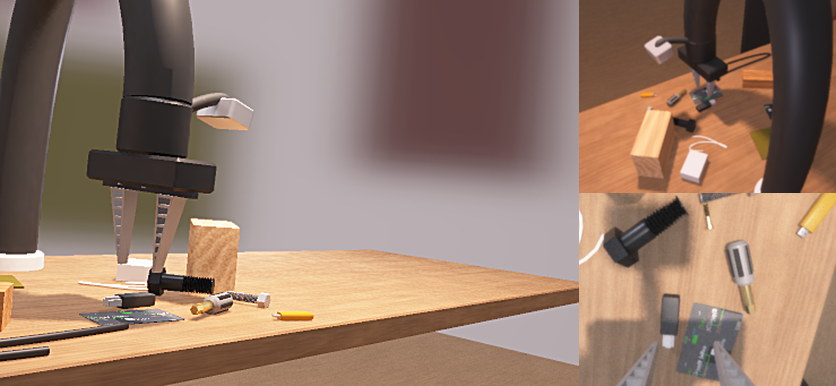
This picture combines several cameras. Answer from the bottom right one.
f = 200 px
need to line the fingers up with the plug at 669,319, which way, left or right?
That's left.

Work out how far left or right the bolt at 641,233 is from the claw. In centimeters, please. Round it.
Something like 4 centimeters left.

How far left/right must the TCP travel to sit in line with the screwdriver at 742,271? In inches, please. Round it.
About 2 inches right, I think.

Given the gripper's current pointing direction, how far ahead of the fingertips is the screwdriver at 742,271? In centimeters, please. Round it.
Looks like 2 centimeters.

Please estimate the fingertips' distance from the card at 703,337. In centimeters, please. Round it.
Distance is 5 centimeters.

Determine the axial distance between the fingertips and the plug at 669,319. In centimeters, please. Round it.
3 centimeters in the pointing direction.

